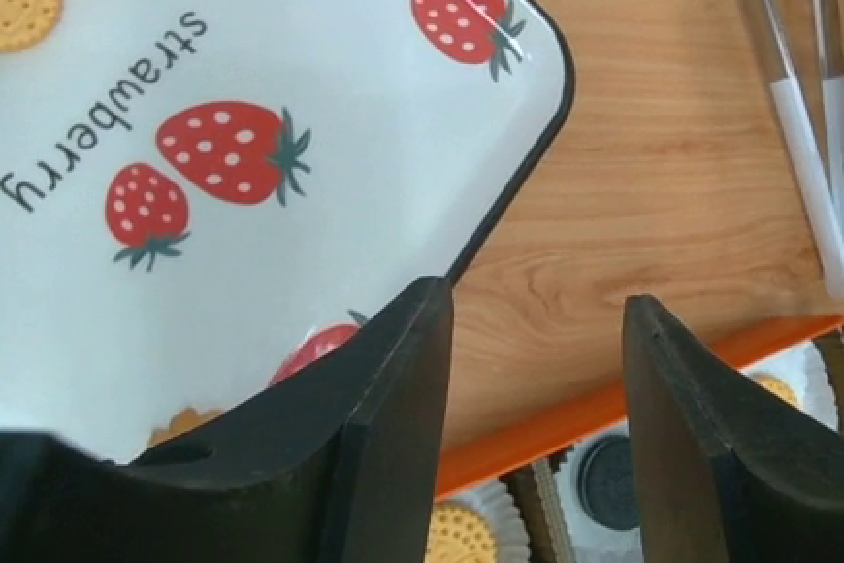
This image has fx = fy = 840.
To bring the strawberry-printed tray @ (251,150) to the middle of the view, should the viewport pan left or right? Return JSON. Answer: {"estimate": "left"}
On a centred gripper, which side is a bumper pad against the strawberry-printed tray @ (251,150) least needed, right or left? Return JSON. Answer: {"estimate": "right"}
